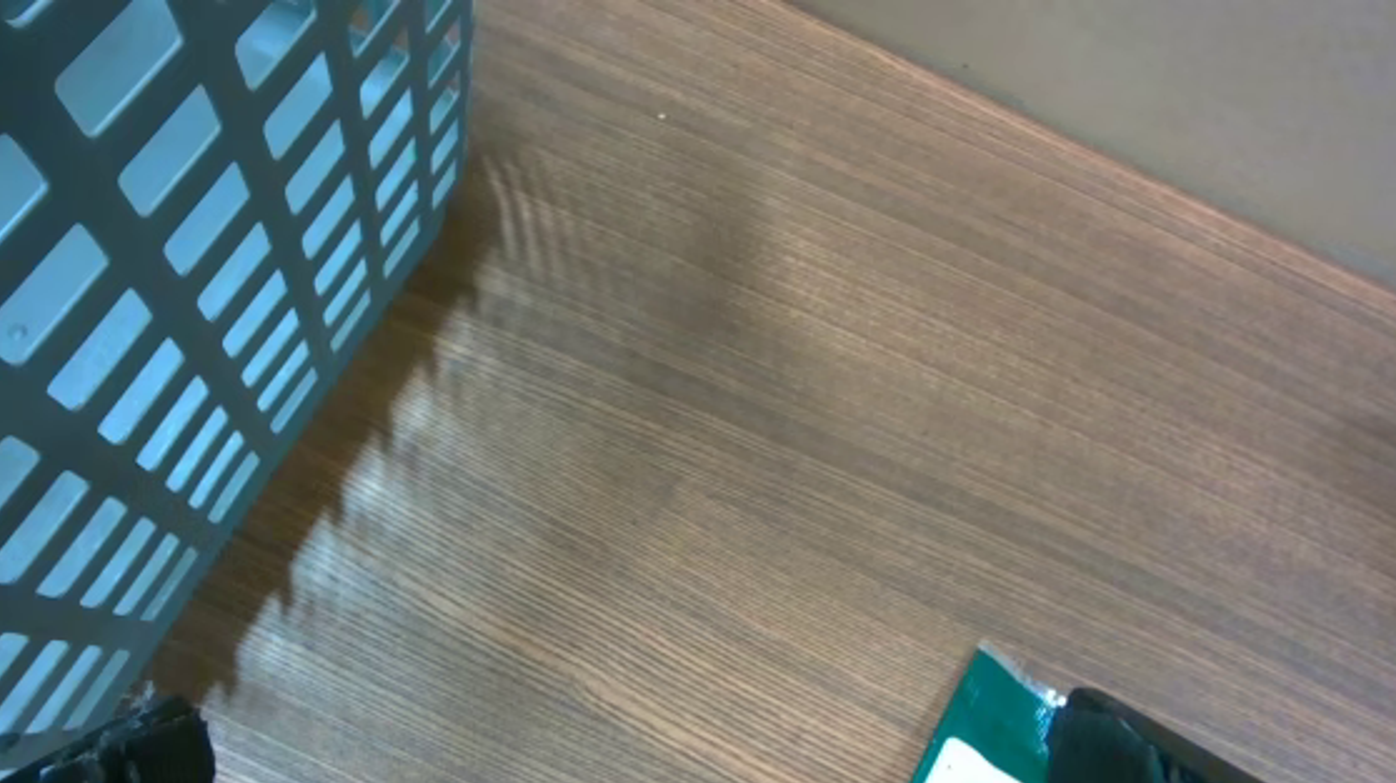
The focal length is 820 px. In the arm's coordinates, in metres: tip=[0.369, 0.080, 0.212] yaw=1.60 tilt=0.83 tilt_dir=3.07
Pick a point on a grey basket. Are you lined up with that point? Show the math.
Grey basket: at (146, 176)
Going straight down, the gripper lands at: (565, 758)
Gap right in the image ≈ -0.092 m
Gap up in the image ≈ 0.103 m
Image right, in the arm's axes = (cos(yaw), sin(yaw)) = (cos(1.60), sin(1.60)) = (-0.029, 1.000)
Image up, in the arm's axes = (-sin(yaw), cos(yaw)) = (-1.000, -0.029)
Move = gap right * image right + gap up * image up = -0.092 * (-0.029, 1.000) + 0.103 * (-1.000, -0.029) = (-0.100, -0.095) m
Goal = tip + move = (0.369, 0.080) + (-0.100, -0.095) = (0.269, -0.015) m
Distance to move = sqrt((-0.100)^2 + (-0.095)^2) = 0.138 m
Lined up (within 0.02 m)? 0.138 >= 0.02, so no
